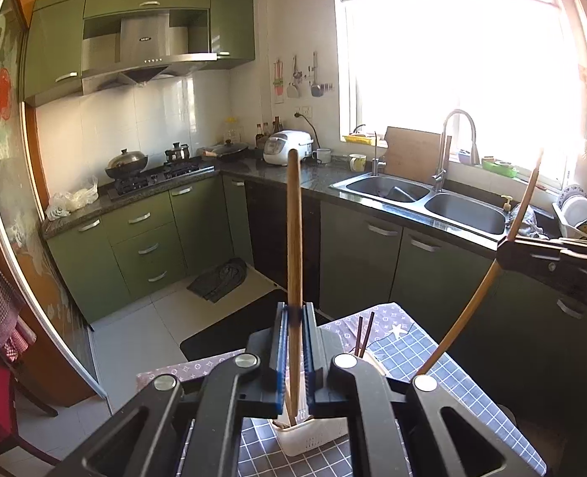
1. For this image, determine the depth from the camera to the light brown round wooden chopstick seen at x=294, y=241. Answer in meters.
0.113 metres
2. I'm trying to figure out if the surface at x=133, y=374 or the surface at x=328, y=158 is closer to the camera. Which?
The surface at x=133, y=374
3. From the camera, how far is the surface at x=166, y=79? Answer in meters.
1.605 metres
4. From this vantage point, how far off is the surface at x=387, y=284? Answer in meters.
1.004 metres
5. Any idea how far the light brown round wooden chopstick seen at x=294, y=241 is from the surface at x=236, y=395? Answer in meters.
0.068 metres
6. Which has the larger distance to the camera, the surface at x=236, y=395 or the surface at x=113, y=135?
The surface at x=113, y=135
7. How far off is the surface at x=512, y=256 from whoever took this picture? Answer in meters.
0.115 metres
